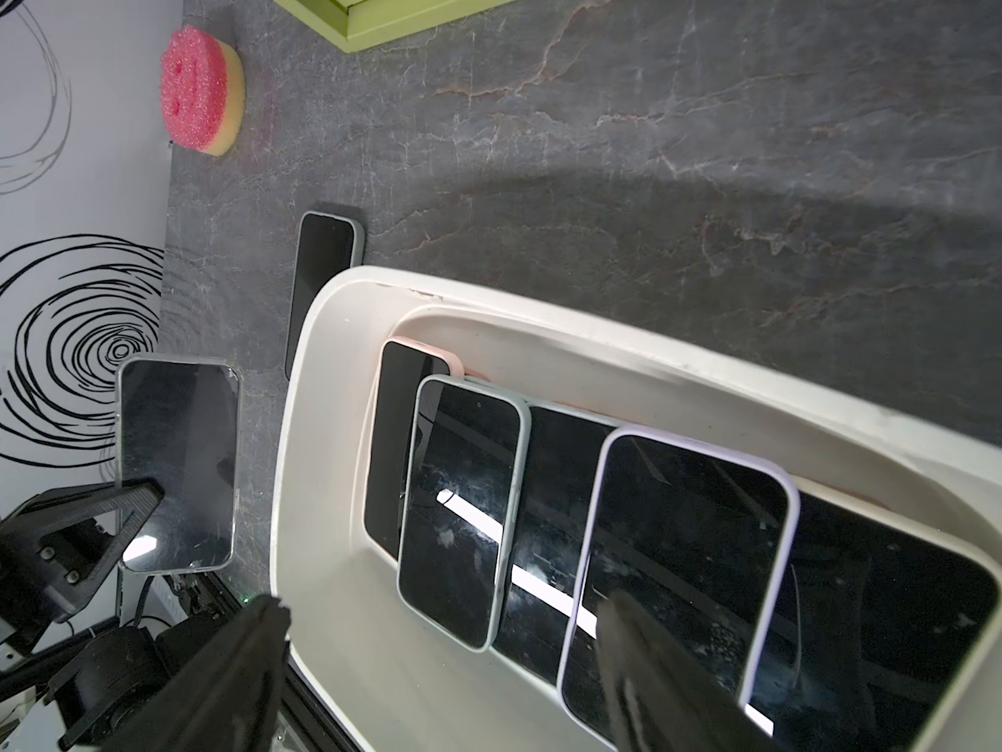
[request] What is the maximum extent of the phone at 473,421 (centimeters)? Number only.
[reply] 14.9
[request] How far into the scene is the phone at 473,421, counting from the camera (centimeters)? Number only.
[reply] 24.0
